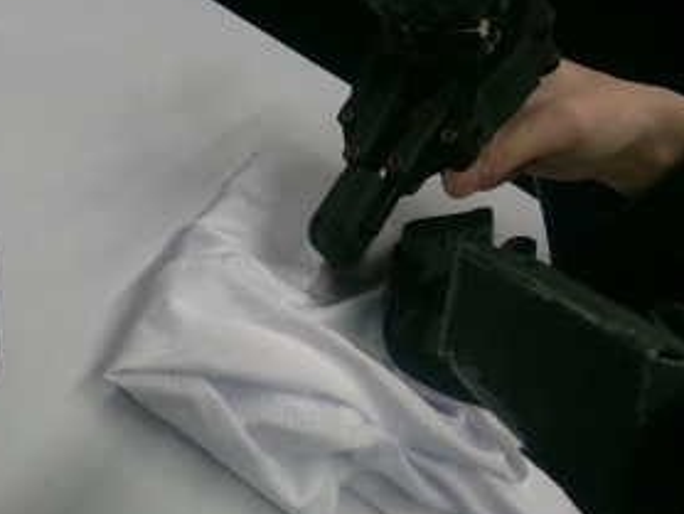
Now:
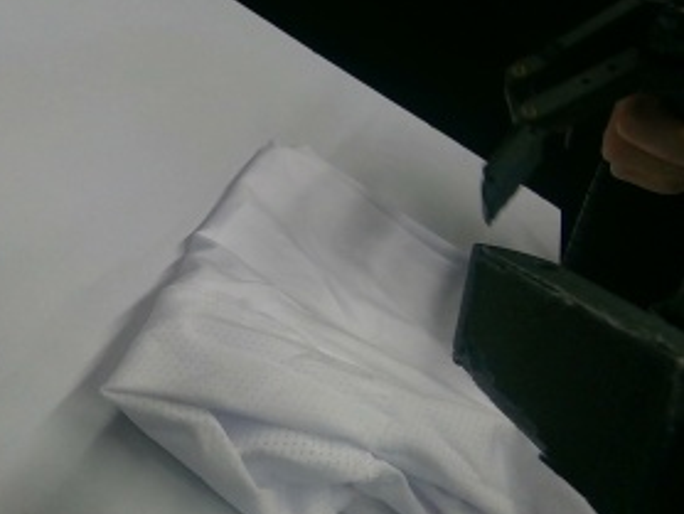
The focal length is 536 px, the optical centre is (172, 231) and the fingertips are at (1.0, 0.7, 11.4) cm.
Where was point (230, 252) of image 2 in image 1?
[224, 241]
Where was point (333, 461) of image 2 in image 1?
[331, 429]
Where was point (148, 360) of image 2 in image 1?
[150, 340]
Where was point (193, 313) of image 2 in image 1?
[191, 295]
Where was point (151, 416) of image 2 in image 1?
[154, 394]
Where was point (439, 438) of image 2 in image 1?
[431, 408]
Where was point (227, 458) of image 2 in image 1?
[230, 429]
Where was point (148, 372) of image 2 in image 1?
[150, 350]
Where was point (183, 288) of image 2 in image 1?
[181, 273]
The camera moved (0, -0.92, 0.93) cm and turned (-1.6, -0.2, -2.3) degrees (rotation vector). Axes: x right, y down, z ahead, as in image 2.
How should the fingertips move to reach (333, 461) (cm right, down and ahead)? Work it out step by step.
Same point in image 1: (331, 429)
Lens distortion: small
Corrected for the turn = (331, 429) rotated by (1.6, 0.2, 2.3) degrees = (324, 419)
Shift in y = 419 − 461 = -42 px
Pixels from centre = 419 − 231 = 188 px
Depth = (focal length × move down − pixels from centre × move ahead) ÷ shift = (536 × (-0.92) − 188 × 0.93) ÷ (-42) = (-493.12 − 174.84) ÷ (-42) = -667.96 ÷ (-42) = 15.9 cm
Right of the camera = (x − centre x) × depth ÷ focal length = (333 − 172) × 15.9 ÷ 536 = 4.8 cm
Down from the camera = (y − centre y) × depth ÷ focal length = (461 − 231) × 15.9 ÷ 536 = 6.8 cm
From the fingertips = (right, down, depth) − fingertips = (4.8, 6.8, 15.9) − (1.0, 0.7, 11.4) = (3.8, 6.1, 4.5) cm
Between the fingers? no
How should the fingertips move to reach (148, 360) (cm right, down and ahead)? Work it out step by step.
Same point in image 1: (150, 340)
Lens distortion: small
Corrected for the turn = (150, 340) rotated by (1.6, 0.2, 2.3) degrees = (148, 324)
Shift in y = 324 − 360 = -36 px
Pixels from centre = 324 − 231 = 93 px
Depth = (focal length × move down − pixels from centre × move ahead) ÷ shift = (536 × (-0.92) − 93 × 0.93) ÷ (-36) = (-493.12 − 86.49) ÷ (-36) = -579.61 ÷ (-36) = 16.1 cm
Right of the camera = (x − centre x) × depth ÷ focal length = (148 − 172) × 16.1 ÷ 536 = -0.7 cm
Down from the camera = (y − centre y) × depth ÷ focal length = (360 − 231) × 16.1 ÷ 536 = 3.9 cm
From the fingertips = (right, down, depth) − fingertips = (-0.7, 3.9, 16.1) − (1.0, 0.7, 11.4) = (-1.7, 3.2, 4.7) cm
Between the fingers? no
